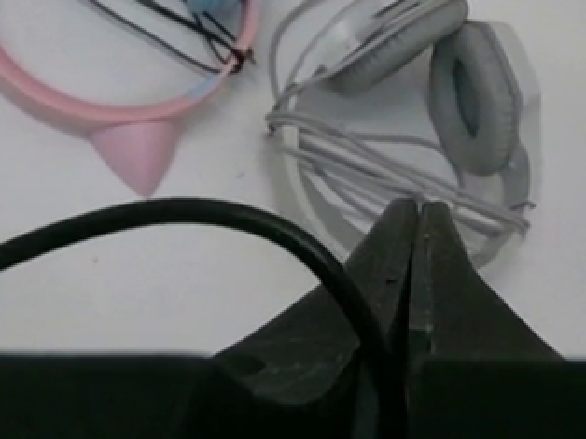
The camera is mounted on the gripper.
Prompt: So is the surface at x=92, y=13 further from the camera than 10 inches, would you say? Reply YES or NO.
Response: YES

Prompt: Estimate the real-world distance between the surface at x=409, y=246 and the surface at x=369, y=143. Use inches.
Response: Approximately 19 inches

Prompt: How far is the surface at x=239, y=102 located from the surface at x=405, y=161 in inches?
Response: Approximately 5 inches

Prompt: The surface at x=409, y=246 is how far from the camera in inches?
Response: Approximately 5 inches

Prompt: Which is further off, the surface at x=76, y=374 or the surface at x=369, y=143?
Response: The surface at x=369, y=143

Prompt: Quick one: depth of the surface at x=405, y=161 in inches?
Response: Approximately 23 inches

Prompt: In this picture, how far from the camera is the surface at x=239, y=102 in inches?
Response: Approximately 22 inches

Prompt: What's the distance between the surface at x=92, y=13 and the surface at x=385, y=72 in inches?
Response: Approximately 8 inches

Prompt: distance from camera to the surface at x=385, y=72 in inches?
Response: Approximately 21 inches

